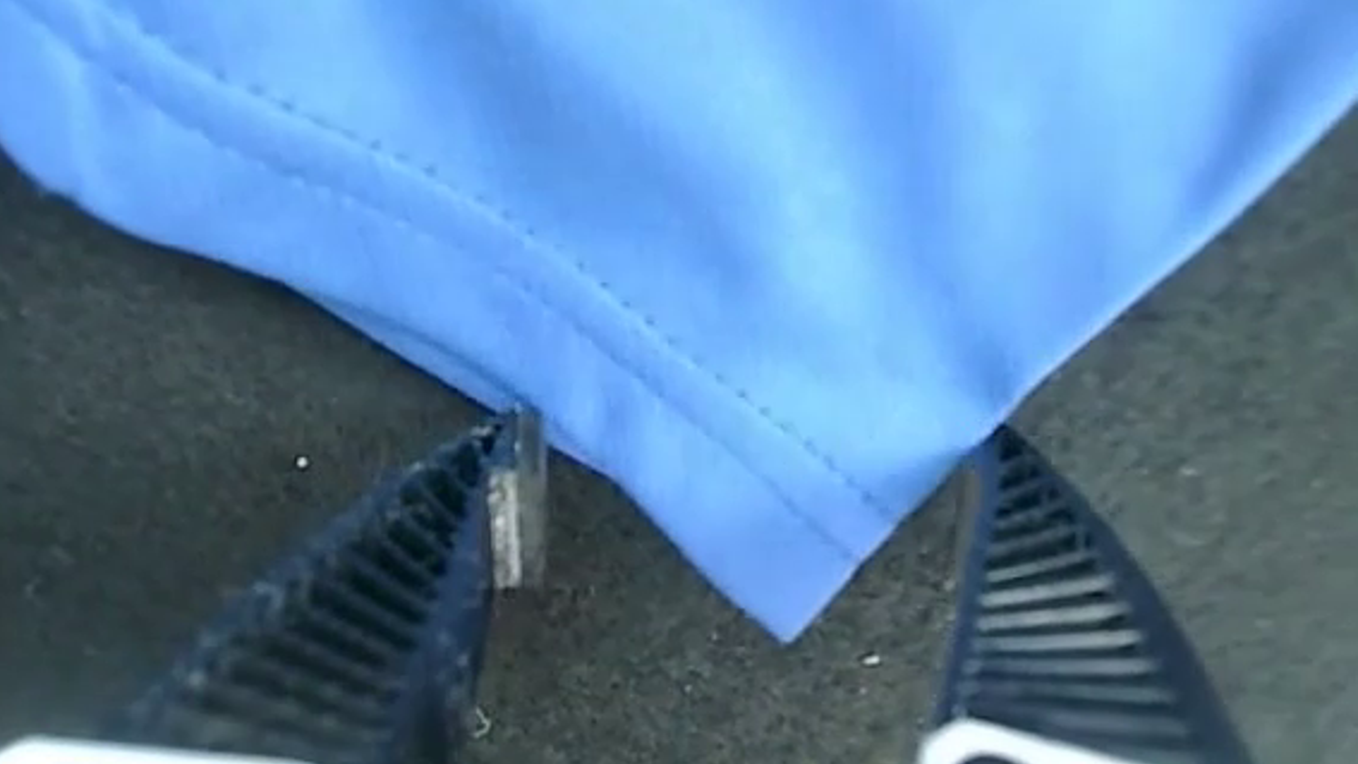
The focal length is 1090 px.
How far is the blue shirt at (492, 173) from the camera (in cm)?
11.3
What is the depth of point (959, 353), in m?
0.119
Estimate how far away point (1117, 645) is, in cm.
8.8
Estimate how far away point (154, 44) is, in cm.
11.1
